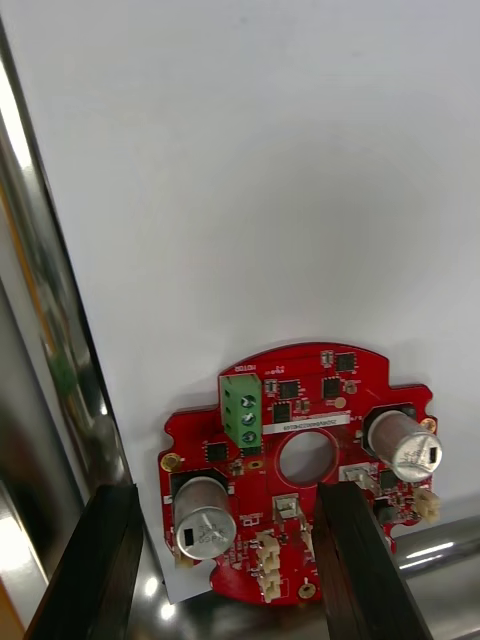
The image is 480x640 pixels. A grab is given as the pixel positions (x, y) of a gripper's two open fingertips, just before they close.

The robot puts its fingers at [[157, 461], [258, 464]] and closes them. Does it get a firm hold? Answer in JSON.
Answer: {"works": false, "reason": "slips"}

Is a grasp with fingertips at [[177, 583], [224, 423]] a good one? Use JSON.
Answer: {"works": true}

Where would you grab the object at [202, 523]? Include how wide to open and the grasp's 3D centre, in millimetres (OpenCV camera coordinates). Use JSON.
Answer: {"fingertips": [[103, 460], [286, 547]], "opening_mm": 63, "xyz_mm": [-9, 58, 115]}

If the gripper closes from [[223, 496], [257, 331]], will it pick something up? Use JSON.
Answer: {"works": false, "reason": "blocked"}

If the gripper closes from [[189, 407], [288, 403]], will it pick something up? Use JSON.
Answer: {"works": true}

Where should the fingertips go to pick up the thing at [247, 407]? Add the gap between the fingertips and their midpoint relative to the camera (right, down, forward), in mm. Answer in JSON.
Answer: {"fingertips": [[185, 409], [292, 404]], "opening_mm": 31, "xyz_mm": [3, 28, 113]}

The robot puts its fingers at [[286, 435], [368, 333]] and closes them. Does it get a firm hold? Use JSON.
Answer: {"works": false, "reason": "misses"}

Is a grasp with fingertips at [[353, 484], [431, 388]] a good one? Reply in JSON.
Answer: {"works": true}

